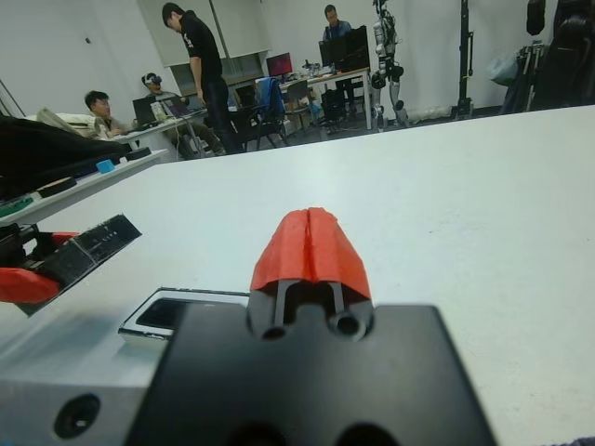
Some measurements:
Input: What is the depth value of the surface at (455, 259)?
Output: roughly 0.232 meters
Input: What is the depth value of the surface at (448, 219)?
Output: roughly 0.291 meters
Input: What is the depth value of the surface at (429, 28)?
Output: roughly 2.638 meters
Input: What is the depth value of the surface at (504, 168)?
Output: roughly 0.384 meters
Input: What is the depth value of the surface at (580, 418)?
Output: roughly 0.116 meters
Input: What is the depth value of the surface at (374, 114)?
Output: roughly 3.022 meters
